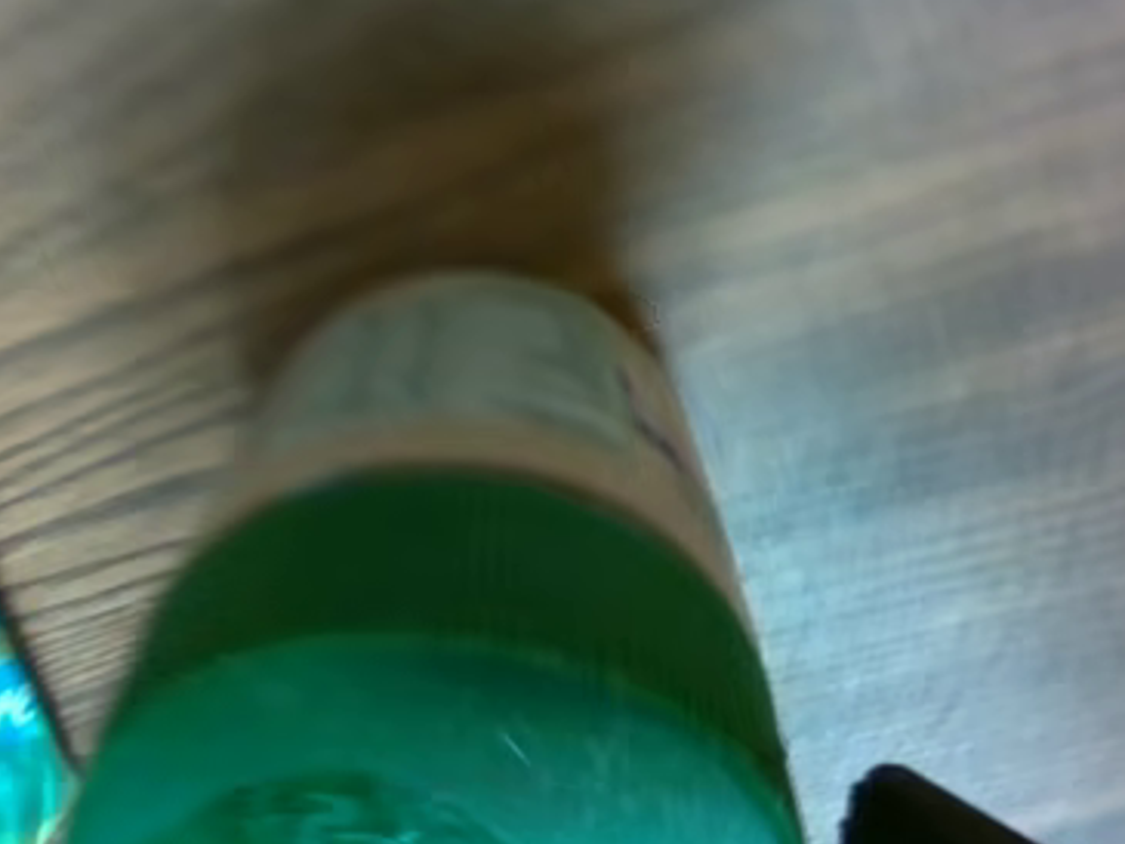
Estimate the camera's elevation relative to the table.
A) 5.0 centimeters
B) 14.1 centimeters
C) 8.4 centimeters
B)
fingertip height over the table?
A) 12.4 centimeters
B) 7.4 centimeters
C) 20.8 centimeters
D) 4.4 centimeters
B)
